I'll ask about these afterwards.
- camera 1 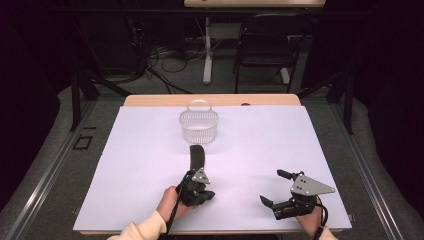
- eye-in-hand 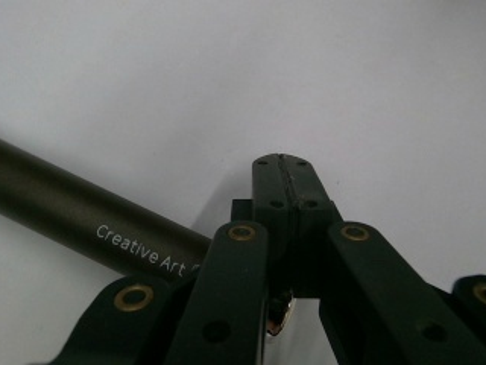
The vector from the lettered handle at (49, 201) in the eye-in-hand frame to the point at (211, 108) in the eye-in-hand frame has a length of 0.062 m.
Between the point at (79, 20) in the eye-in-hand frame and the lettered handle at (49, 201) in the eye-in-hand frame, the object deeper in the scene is the point at (79, 20) in the eye-in-hand frame.
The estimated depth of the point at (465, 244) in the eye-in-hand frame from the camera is 0.118 m.
